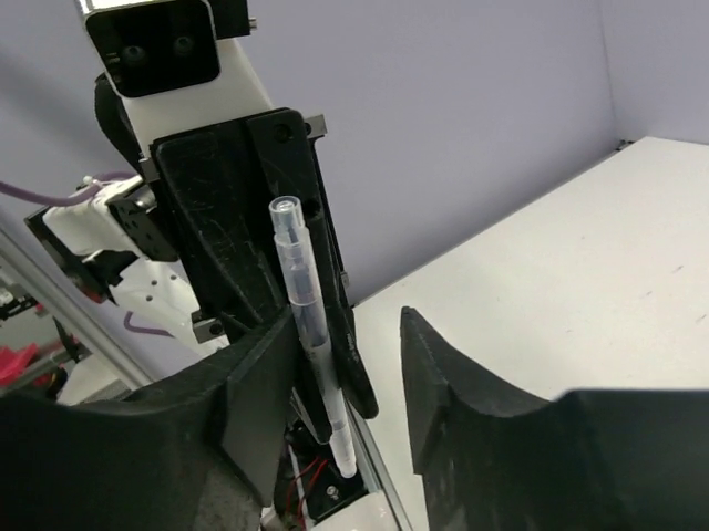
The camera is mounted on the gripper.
- How far back from the lens is the spot at 332,480 (inches)?
- 19.3 in
- Tell me the distance from the viewpoint to the spot at 319,240. Give it in inches.
- 6.7 in
- ok so the spot at 116,164 and the spot at 146,355, which one is further away from the camera in this shot
- The spot at 146,355
- Looking at this photo, would you say the spot at 612,112 is nearer to the camera than the spot at 38,268? Answer yes or no.
- No
- So how far is the spot at 612,112 from the spot at 146,355 (inches)?
- 38.8 in
- Straight-line distance, the spot at 332,480 to the spot at 116,164 (inches)?
- 20.3 in
- How far away does the spot at 651,465 sit from the point where this was shot (inches)?
- 1.2 in
